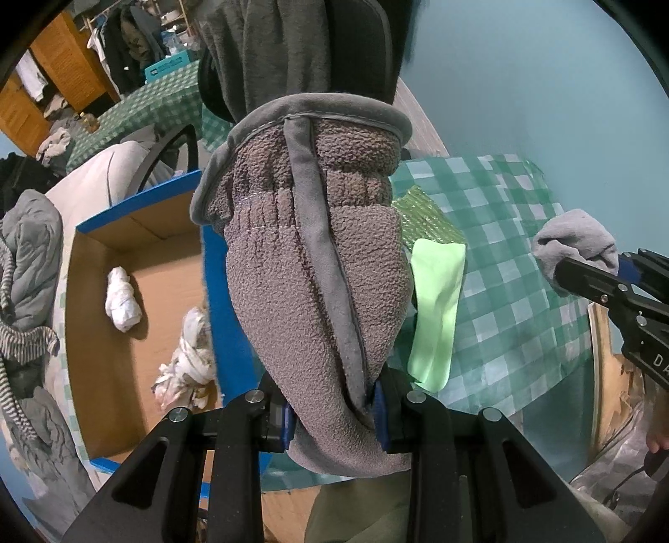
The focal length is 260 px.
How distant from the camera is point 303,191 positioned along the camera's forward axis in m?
0.069

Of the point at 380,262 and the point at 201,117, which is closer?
the point at 380,262

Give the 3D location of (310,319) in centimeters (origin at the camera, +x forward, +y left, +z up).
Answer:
(7.3, 0.7, -1.1)

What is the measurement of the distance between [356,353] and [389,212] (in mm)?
44

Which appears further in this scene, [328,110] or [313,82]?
[313,82]

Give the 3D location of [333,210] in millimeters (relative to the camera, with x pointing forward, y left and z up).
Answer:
(72, 0, 21)

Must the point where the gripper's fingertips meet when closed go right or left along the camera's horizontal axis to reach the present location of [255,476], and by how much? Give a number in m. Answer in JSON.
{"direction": "left", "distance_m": 0.019}

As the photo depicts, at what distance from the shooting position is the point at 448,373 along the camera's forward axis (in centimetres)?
26.9

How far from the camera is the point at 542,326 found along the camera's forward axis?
0.276 metres

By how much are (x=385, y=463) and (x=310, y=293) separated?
0.081m

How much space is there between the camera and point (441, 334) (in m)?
0.278

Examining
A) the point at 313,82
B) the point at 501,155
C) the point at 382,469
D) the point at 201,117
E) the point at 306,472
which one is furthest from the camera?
the point at 201,117

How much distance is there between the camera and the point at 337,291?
73 mm

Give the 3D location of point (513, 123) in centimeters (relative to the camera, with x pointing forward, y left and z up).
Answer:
(37.2, -39.1, 34.3)

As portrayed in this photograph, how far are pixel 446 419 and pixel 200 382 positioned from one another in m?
0.261

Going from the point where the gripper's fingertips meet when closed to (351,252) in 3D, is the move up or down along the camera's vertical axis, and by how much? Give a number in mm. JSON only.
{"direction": "up", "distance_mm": 43}

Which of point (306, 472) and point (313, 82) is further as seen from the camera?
point (313, 82)

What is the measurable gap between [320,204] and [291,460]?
294 mm

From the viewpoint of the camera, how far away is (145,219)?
9.86 inches

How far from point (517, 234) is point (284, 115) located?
1.270ft

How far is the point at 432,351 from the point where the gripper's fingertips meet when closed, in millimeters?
186

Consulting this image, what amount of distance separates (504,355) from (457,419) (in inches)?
10.90

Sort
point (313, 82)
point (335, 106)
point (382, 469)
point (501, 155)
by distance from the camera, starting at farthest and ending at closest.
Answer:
point (313, 82), point (501, 155), point (382, 469), point (335, 106)

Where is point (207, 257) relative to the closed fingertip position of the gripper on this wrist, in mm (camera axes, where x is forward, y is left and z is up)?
(63, 104, 55)

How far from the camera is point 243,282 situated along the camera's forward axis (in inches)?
2.97

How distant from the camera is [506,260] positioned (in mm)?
302

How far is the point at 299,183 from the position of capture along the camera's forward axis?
69mm
